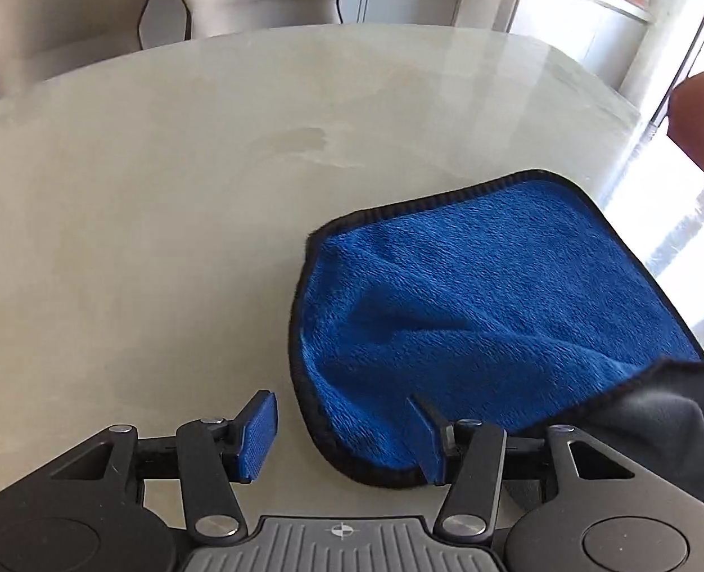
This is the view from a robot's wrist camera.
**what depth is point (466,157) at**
Roughly 319 mm from the viewpoint.

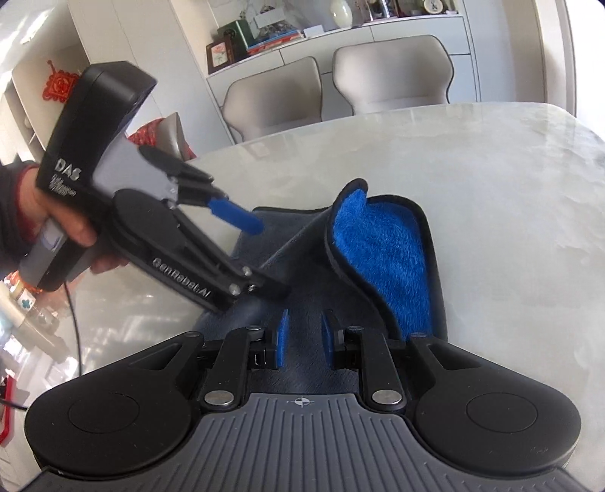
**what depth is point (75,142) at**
Roughly 96 mm from the viewpoint.

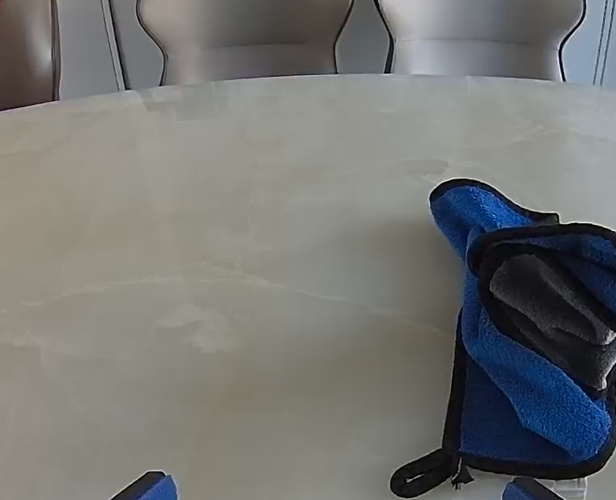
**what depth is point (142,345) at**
Roughly 412 mm from the viewpoint.

